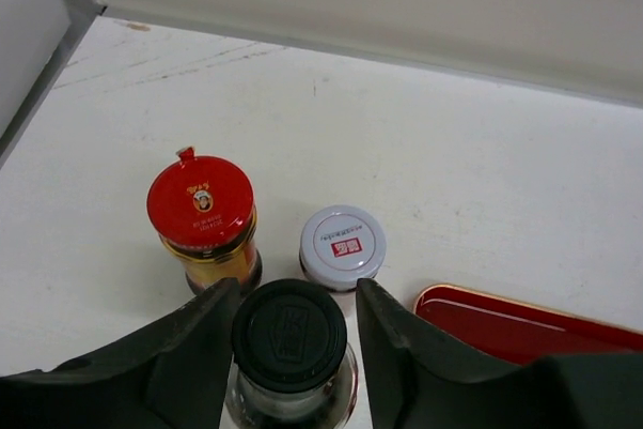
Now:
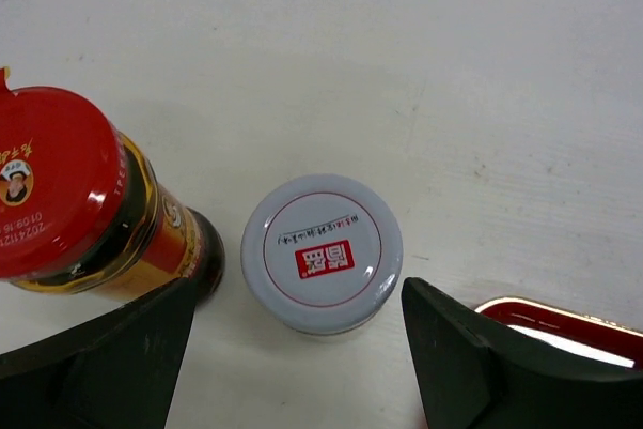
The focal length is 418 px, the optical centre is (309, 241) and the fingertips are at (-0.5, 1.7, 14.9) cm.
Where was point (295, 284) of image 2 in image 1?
[331, 259]
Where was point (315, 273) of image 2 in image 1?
[342, 254]
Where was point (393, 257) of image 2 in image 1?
[381, 248]
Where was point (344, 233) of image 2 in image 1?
[355, 234]
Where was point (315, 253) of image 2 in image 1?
[341, 244]
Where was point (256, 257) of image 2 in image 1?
[310, 245]
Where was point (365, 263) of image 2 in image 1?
[368, 250]
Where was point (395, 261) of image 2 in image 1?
[382, 250]
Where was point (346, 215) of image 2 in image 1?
[355, 225]
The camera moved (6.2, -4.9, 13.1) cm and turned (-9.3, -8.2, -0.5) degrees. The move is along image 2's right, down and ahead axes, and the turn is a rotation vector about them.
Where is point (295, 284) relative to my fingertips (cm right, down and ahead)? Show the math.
Same point in image 1: (331, 259)
Lens distortion: small
Without the rotation = (331, 259) rotated by (9.3, 8.2, 0.5) degrees = (392, 191)
Shift in x = 392 − 295 = 97 px
Pixels from centre = 392 − 309 = 83 px
Depth = (focal length × move right − pixels from centre × move ahead) / shift = (418 × 6.2 − 83 × 13.1) / 97 = (2591.6 − 1087.3) / 97 = 1504.3 / 97 = 15.5 cm
Right of the camera = (x − centre x) × depth / focal length = (295 − 309) × 15.5 / 418 = -0.5 cm
Down from the camera = (y − centre y) × depth / focal length = (284 − 241) × 15.5 / 418 = 1.6 cm
Offset = (right, down, depth) − fingertips = (-0.5, 1.6, 15.5) − (-0.5, 1.7, 14.9) = (0.0, -0.1, 0.6) cm
Between the fingers? yes
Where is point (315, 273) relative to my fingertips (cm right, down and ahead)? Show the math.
Same point in image 1: (342, 254)
Lens distortion: small
Without the rotation = (342, 254) rotated by (9.3, 8.2, 0.5) degrees = (404, 186)
Shift in x = 404 − 315 = 89 px
Pixels from centre = 404 − 309 = 95 px
Depth = (focal length × move right − pixels from centre × move ahead) / shift = (418 × 6.2 − 95 × 13.1) / 89 = (2591.6 − 1244.5) / 89 = 1347.1 / 89 = 15.1 cm
Right of the camera = (x − centre x) × depth / focal length = (315 − 309) × 15.1 / 418 = 0.2 cm
Down from the camera = (y − centre y) × depth / focal length = (273 − 241) × 15.1 / 418 = 1.2 cm
Offset = (right, down, depth) − fingertips = (0.2, 1.2, 15.1) − (-0.5, 1.7, 14.9) = (0.7, -0.5, 0.2) cm
Between the fingers? maybe
